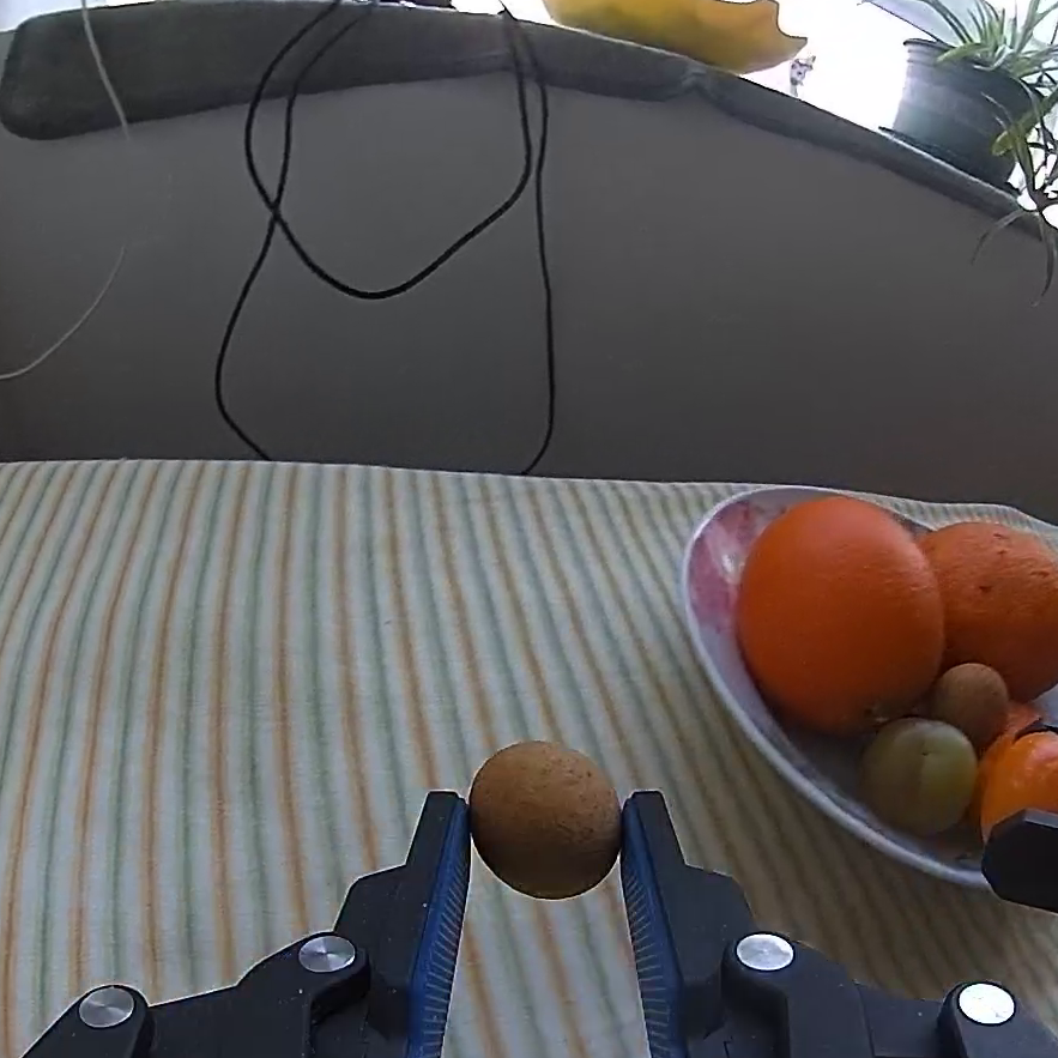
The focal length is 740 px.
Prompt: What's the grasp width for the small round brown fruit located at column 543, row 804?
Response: Something like 2.4 cm.

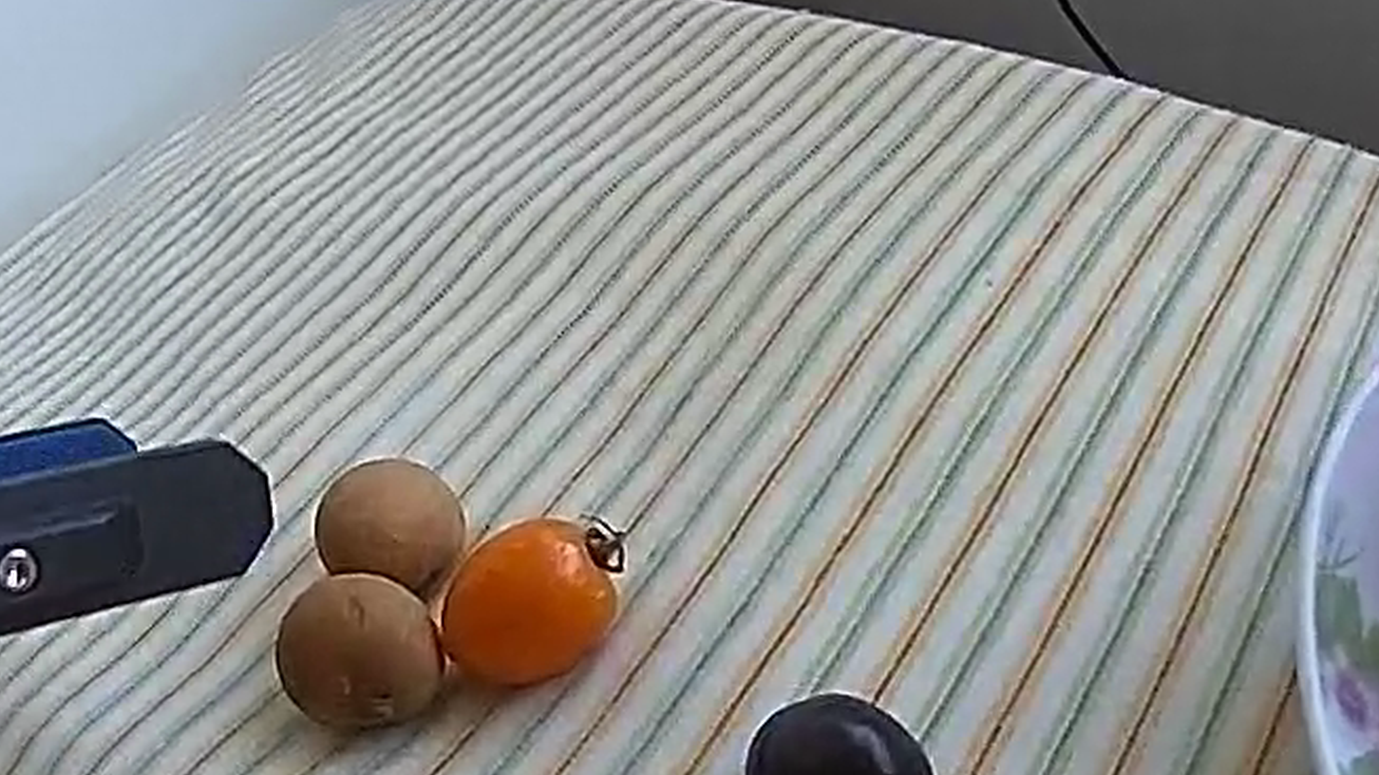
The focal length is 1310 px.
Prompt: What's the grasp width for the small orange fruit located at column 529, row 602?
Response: Something like 2.8 cm.

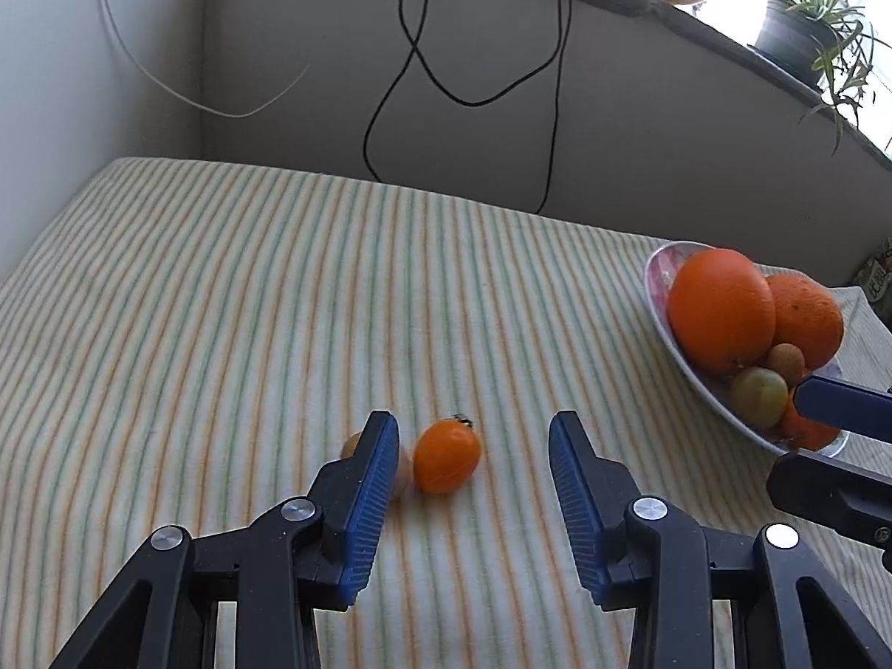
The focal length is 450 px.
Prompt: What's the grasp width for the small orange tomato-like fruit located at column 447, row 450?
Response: Something like 2.8 cm.

